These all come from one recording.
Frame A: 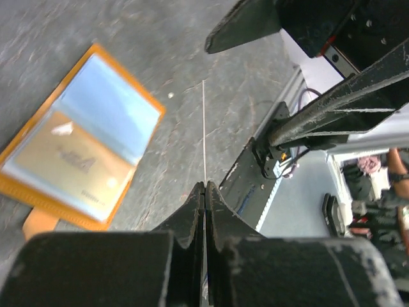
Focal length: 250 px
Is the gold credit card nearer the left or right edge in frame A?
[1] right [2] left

[2]

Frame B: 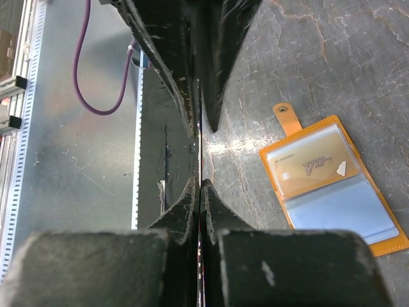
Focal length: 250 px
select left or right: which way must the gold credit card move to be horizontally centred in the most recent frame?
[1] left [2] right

[1]

